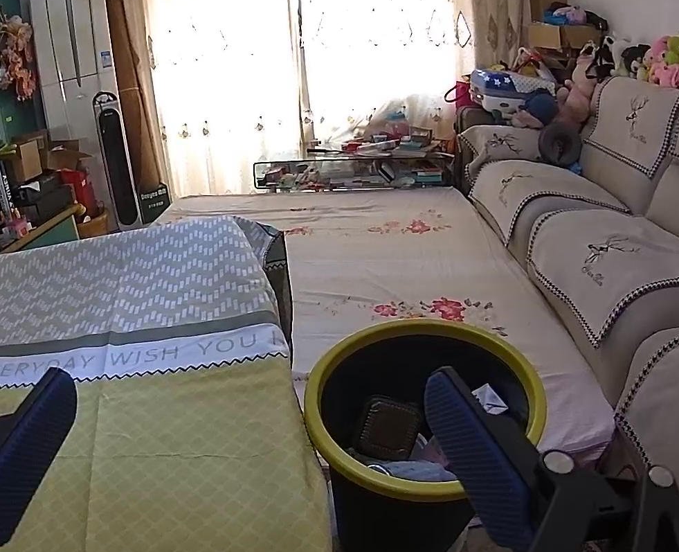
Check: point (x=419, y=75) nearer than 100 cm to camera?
no
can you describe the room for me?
it's a lived-in, cluttered room with bright light coming through pale patterned curtains at the back. a big flat surface with a flower-print cover fills the middle, with a sofa along the right and a table draped in a grey, white and yellow-green cloth on the left. a black bin with a yellow rim is up front, and there's a glass table piled with stuff by the window.
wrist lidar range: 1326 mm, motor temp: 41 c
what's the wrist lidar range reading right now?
1326 mm
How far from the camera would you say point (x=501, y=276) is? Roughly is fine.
About 157 cm from the camera.
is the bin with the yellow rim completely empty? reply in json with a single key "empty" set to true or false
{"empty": false}
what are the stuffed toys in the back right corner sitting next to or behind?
the sofa
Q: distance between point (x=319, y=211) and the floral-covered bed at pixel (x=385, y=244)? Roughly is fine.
55 cm
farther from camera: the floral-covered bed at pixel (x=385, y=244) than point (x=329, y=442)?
yes
